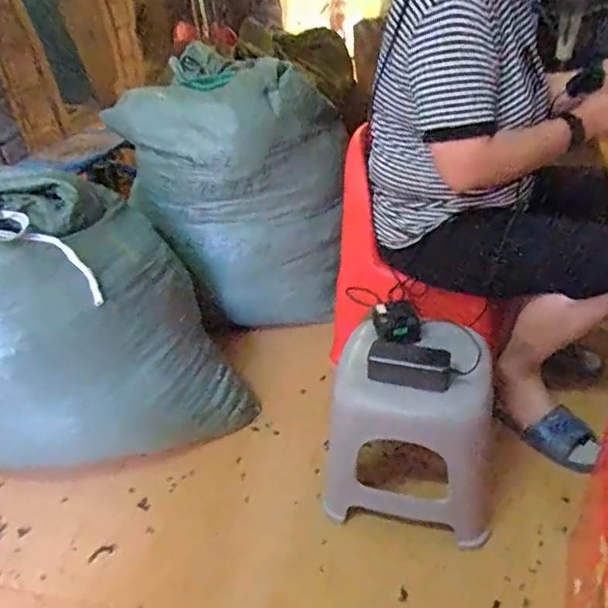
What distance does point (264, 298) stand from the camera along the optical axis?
153.6cm

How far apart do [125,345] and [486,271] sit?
29.91 inches

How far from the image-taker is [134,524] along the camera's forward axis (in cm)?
111.0

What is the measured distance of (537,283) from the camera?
1.10 m

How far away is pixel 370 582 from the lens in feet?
3.12

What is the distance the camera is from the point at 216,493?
3.751 ft

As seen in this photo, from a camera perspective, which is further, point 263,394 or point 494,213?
point 263,394

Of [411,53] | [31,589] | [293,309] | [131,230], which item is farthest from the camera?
[293,309]

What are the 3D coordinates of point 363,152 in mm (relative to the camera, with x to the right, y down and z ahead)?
(133, -336, 1188)

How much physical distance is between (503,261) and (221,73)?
0.93 metres

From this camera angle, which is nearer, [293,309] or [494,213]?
[494,213]

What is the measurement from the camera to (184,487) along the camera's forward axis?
1.17 metres

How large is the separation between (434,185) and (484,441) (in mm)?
550

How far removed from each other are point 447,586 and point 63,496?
2.692 feet

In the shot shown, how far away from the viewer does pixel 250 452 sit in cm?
124.4

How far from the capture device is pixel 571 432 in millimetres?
1139

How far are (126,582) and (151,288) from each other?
58.0 cm

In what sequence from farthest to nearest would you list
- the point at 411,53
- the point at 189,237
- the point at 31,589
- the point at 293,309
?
the point at 293,309, the point at 189,237, the point at 31,589, the point at 411,53

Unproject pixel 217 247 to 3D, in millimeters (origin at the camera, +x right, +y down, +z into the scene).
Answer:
(-233, -151, 1447)

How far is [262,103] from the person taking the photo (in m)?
1.27

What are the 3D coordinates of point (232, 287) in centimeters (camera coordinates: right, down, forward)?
(-20.1, -4.7, 150.6)

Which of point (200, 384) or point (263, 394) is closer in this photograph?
point (200, 384)

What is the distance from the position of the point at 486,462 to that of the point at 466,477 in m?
0.07
